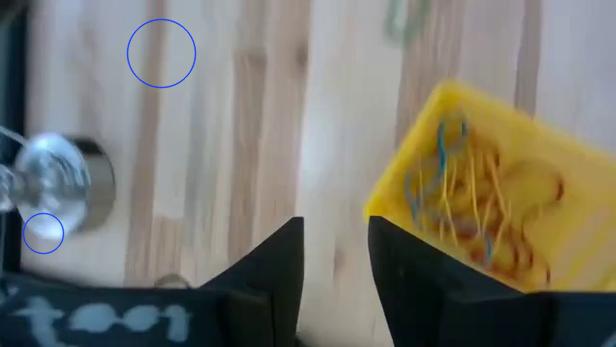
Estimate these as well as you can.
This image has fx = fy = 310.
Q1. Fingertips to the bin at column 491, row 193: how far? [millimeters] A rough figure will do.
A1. Approx. 193 millimeters

